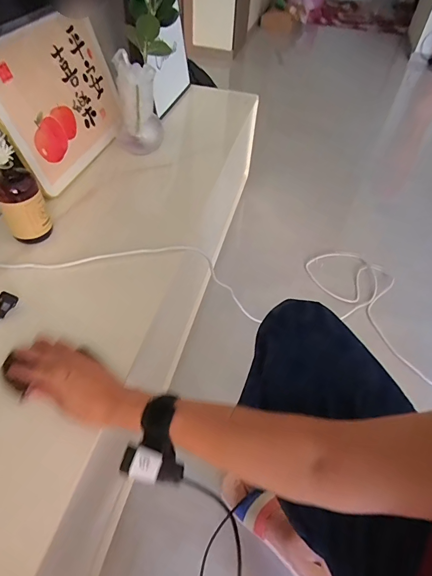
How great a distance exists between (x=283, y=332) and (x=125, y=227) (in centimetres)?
73.7

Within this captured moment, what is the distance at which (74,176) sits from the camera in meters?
0.886

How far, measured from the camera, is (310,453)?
1.135 ft

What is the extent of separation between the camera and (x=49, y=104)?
0.829 m

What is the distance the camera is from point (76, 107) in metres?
0.848

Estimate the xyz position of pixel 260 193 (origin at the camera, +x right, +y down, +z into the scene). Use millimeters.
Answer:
(160, -342, 1326)

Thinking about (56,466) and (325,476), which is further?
(56,466)

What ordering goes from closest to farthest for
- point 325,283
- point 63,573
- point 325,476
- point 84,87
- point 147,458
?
point 325,476, point 147,458, point 63,573, point 84,87, point 325,283

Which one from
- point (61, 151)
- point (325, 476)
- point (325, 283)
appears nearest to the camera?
point (325, 476)

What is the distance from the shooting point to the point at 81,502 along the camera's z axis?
2.083 ft

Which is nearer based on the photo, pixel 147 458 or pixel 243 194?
pixel 147 458

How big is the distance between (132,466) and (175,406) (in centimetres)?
8.1

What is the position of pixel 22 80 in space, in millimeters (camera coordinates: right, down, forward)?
(-427, -458, 810)

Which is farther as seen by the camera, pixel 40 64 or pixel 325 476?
pixel 40 64

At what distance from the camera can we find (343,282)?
4.095ft

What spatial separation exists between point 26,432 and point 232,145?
3.651 ft

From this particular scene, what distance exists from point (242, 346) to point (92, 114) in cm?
71.4

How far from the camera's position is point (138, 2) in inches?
30.03

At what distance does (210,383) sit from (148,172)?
61.0 centimetres

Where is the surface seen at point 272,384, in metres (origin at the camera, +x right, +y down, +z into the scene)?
(0.066, 0.113, 0.429)

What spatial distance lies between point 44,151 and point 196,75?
83.2 cm

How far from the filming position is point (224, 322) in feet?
3.391

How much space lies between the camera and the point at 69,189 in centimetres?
90.9
